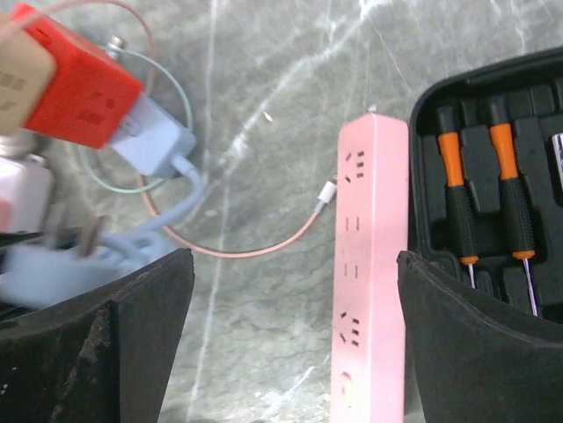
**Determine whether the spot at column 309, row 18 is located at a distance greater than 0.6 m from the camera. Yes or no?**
No.

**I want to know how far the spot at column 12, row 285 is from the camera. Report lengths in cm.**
Maybe 12.6 cm.

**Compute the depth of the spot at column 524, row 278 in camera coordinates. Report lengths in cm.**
I'd estimate 20.7 cm.

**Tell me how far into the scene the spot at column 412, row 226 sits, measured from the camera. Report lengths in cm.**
It's 23.0 cm away.

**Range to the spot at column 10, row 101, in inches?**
Around 8.5 in.

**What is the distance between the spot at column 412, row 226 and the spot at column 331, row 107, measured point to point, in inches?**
Just about 4.1 in.

